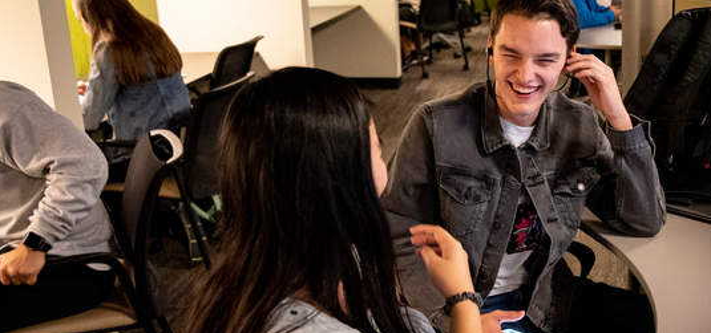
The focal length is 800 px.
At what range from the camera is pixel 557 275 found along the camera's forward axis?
172 cm

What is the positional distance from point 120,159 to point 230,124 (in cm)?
221

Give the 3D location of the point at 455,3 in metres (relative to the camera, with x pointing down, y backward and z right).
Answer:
(-1.44, -7.05, 0.88)

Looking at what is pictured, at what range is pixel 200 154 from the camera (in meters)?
2.94

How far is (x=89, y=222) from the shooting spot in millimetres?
2109

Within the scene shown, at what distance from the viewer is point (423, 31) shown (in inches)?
275

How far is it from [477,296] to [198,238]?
2069 millimetres

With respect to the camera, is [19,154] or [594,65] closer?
[594,65]

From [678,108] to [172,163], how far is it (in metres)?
1.26

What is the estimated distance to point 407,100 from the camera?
624 centimetres

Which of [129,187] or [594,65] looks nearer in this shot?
[594,65]

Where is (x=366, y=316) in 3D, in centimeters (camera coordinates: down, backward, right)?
(19, -101, 1)

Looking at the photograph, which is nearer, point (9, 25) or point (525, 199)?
point (525, 199)

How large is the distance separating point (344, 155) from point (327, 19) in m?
4.85

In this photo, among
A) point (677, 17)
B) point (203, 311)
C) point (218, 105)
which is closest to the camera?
point (203, 311)

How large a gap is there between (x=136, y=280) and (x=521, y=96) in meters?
1.04

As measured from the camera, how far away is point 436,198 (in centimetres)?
173

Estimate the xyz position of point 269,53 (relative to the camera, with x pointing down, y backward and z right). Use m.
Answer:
(-0.66, -4.74, -0.50)

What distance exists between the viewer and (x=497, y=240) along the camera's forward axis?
1.67 metres

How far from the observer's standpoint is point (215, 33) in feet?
15.9

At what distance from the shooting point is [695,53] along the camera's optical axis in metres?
1.89

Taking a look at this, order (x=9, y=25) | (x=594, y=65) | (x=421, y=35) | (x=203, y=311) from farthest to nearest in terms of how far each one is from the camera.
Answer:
(x=421, y=35)
(x=9, y=25)
(x=594, y=65)
(x=203, y=311)

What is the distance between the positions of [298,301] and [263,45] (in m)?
3.93
